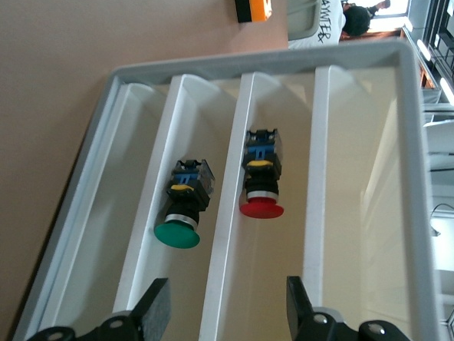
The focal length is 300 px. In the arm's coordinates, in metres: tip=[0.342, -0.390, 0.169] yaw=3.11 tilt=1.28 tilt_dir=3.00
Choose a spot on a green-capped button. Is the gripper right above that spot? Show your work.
Green-capped button: at (185, 210)
Where the gripper would land: (2, 254)
Offset right in the picture ≈ 0.069 m
Offset up in the picture ≈ 0.020 m
Picture right, in the arm's axes = (cos(yaw), sin(yaw)) = (cos(3.11), sin(3.11)) = (-1.000, 0.032)
Picture up, in the arm's axes = (-sin(yaw), cos(yaw)) = (-0.032, -1.000)
Move = offset right * picture right + offset up * picture up = 0.069 * (-1.000, 0.032) + 0.020 * (-0.032, -1.000) = (-0.070, -0.018) m
New position = tip + move = (0.342, -0.390) + (-0.070, -0.018) = (0.272, -0.408) m
Distance to move = sqrt((-0.070)^2 + (-0.018)^2) = 0.072 m
Lined up (within 0.02 m)? 0.072 >= 0.02, so no
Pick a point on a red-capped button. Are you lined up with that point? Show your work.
Red-capped button: at (260, 182)
Where the gripper would land: (2, 254)
Offset right in the picture ≈ 0.088 m
Offset up in the picture ≈ 0.043 m
Picture right, in the arm's axes = (cos(yaw), sin(yaw)) = (cos(3.11), sin(3.11)) = (-1.000, 0.032)
Picture up, in the arm's axes = (-sin(yaw), cos(yaw)) = (-0.032, -1.000)
Move = offset right * picture right + offset up * picture up = 0.088 * (-1.000, 0.032) + 0.043 * (-0.032, -1.000) = (-0.089, -0.040) m
New position = tip + move = (0.342, -0.390) + (-0.089, -0.040) = (0.253, -0.430) m
Distance to move = sqrt((-0.089)^2 + (-0.040)^2) = 0.098 m
Lined up (within 0.02 m)? 0.098 >= 0.02, so no
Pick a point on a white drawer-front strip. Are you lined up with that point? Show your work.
White drawer-front strip: at (220, 245)
Where the gripper would land: (2, 254)
Offset right in the picture ≈ 0.043 m
Offset up in the picture ≈ 0.006 m
Picture right, in the arm's axes = (cos(yaw), sin(yaw)) = (cos(3.11), sin(3.11)) = (-1.000, 0.032)
Picture up, in the arm's axes = (-sin(yaw), cos(yaw)) = (-0.032, -1.000)
Move = offset right * picture right + offset up * picture up = 0.043 * (-1.000, 0.032) + 0.006 * (-0.032, -1.000) = (-0.043, -0.005) m
New position = tip + move = (0.342, -0.390) + (-0.043, -0.005) = (0.299, -0.395) m
Distance to move = sqrt((-0.043)^2 + (-0.005)^2) = 0.043 m
Lined up (within 0.02 m)? 0.043 >= 0.02, so no
